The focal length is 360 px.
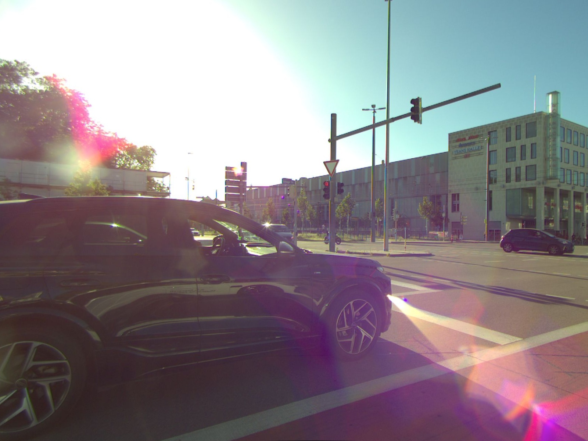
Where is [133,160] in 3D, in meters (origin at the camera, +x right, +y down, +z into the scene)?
(-30.77, -11.10, 71.59)

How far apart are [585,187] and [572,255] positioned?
64.4 meters

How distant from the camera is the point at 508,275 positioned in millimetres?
10207

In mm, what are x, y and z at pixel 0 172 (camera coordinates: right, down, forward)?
(-31018, -4923, 40197)

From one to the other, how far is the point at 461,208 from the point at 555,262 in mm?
59672

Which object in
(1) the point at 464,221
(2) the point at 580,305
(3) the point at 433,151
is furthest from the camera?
(3) the point at 433,151

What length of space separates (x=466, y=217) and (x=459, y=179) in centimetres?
748

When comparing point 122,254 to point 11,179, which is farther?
point 11,179

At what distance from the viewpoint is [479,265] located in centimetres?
1261

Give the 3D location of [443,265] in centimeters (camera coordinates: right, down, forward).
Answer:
(529, 152, 1251)

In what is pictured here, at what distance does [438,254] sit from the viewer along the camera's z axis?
16865 mm

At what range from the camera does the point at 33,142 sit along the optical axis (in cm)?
4772

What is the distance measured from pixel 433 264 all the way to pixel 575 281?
4.19 meters

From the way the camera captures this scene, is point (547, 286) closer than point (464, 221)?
Yes

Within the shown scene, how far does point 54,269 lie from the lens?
8.67 feet

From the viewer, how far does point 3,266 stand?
2.69m

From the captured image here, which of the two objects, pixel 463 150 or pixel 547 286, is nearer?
pixel 547 286

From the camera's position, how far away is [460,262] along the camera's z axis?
44.5 feet

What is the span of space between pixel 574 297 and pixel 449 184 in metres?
69.8

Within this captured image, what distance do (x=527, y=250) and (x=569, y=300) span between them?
16678mm

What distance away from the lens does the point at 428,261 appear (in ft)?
44.8

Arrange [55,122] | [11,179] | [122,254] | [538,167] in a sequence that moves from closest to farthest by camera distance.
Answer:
[122,254], [11,179], [55,122], [538,167]

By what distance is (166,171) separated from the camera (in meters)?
49.9
